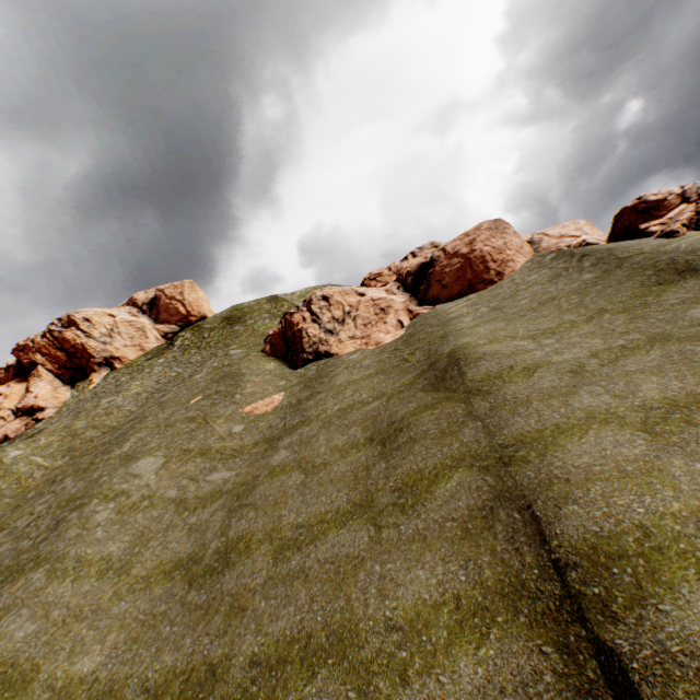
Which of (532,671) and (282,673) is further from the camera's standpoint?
(282,673)

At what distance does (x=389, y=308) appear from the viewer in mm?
27125

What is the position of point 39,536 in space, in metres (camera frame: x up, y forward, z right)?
(-8.03, 15.08, -13.36)

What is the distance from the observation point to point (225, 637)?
25.6 ft

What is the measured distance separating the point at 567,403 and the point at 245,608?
919 centimetres

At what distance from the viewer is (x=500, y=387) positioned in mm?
10648

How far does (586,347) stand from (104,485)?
71.0 feet

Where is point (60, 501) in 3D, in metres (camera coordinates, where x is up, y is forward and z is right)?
(-7.64, 17.66, -14.59)

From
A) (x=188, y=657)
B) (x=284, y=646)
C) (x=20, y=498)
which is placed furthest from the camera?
(x=20, y=498)

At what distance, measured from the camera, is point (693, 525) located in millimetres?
4820

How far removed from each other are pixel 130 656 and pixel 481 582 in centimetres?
880

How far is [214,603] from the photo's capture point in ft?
29.3

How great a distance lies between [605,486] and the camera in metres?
6.05

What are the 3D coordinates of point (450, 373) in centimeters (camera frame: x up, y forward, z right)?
(-86, 1281, 366)

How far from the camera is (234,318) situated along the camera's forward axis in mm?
49562

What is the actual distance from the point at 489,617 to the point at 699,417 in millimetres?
5586

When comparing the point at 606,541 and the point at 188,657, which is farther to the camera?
the point at 188,657

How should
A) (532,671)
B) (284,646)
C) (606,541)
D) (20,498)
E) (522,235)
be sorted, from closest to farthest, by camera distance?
(532,671) → (606,541) → (284,646) → (20,498) → (522,235)

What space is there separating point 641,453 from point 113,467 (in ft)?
74.4

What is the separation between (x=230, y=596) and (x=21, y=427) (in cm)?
4685

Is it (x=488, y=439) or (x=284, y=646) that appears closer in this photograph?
(x=284, y=646)

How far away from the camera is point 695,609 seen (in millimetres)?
4055

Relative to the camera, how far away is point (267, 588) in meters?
8.43
